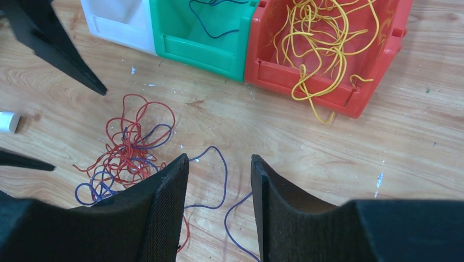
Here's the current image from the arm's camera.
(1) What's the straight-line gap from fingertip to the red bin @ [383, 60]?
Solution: About 150 millimeters.
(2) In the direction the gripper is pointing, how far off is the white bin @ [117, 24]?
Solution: About 217 millimeters.
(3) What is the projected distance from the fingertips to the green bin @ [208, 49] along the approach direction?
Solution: About 152 millimeters.
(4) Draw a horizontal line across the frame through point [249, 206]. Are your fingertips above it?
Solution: Yes.
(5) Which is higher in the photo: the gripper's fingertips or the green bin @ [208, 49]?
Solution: The green bin @ [208, 49].
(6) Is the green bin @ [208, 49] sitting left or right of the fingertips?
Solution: Left.
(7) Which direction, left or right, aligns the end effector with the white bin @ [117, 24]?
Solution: Left.
